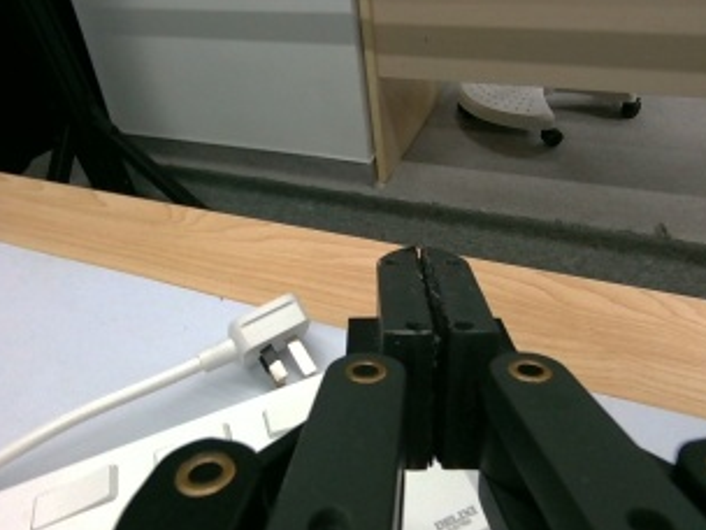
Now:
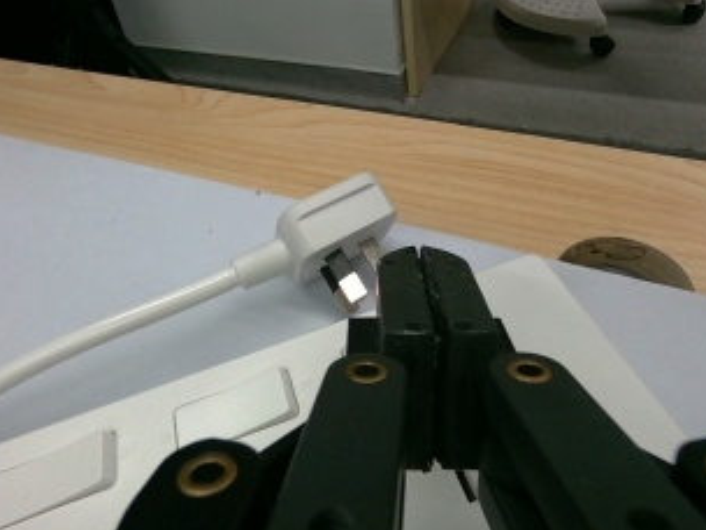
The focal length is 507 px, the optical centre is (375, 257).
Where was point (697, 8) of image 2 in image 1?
[634, 105]
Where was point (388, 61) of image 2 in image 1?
[360, 151]
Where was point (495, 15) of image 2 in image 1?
[458, 108]
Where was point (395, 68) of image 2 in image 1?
[366, 157]
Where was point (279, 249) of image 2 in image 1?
[230, 345]
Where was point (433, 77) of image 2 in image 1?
[401, 164]
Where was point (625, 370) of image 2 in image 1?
hidden
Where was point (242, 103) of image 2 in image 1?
[216, 220]
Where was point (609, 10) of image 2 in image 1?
[558, 106]
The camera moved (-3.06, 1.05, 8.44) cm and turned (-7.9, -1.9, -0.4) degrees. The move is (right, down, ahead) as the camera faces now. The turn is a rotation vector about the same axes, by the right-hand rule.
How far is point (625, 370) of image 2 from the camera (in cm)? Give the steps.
In image 1: hidden, so can't triangulate
Depth by eye ~ 12.0 cm
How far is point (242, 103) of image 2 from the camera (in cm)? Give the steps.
In image 1: (216, 220)
Lens distortion: small
Corrected for the turn = (216, 220) rotated by (7.9, 1.9, 0.4) degrees = (232, 148)
Shift in y = 148 - 103 = 45 px
Pixels from centre = 148 - 257 = -109 px
Depth = (focal length * move down - pixels from centre * move ahead) / shift = (507 * 1.05 - (-109) * 8.44) / 45 = (532.35 - (-919.96)) / 45 = 1452.31 / 45 = 32.3 cm
